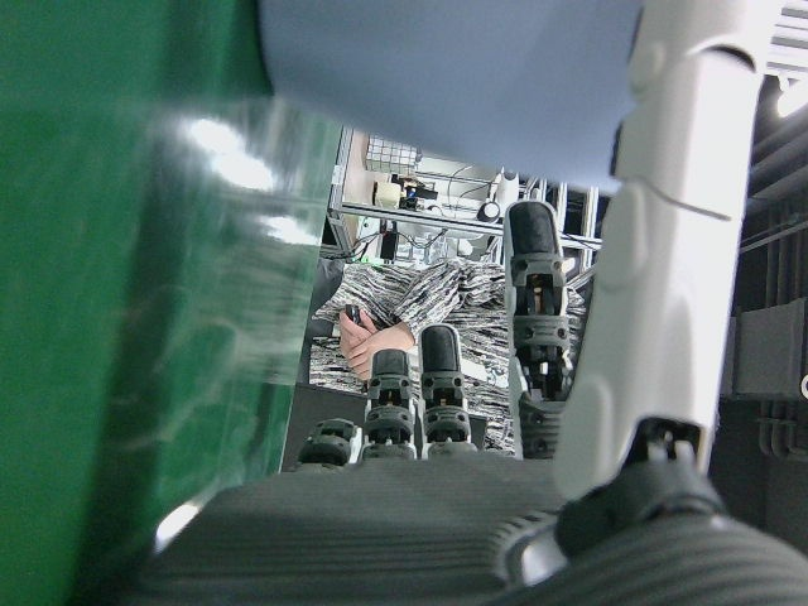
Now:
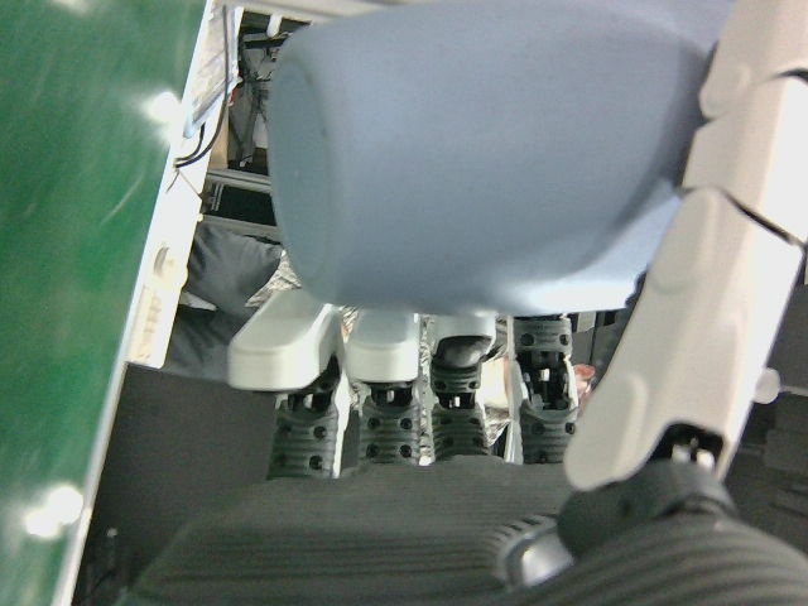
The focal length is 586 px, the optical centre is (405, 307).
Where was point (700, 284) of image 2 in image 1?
moved
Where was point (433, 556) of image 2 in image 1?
moved
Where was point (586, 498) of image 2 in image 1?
on the gripper
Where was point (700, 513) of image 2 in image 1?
on the gripper
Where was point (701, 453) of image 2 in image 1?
on the gripper
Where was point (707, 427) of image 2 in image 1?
on the gripper
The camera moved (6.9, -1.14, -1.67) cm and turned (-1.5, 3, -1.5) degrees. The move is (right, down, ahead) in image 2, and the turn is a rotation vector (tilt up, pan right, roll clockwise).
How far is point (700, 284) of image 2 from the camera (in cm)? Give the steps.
Same point in image 1: it moved, so can't triangulate
Depth ≈ 9.0 cm
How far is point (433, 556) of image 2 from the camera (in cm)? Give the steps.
Same point in image 1: it moved, so can't triangulate
Depth ≈ 10.3 cm
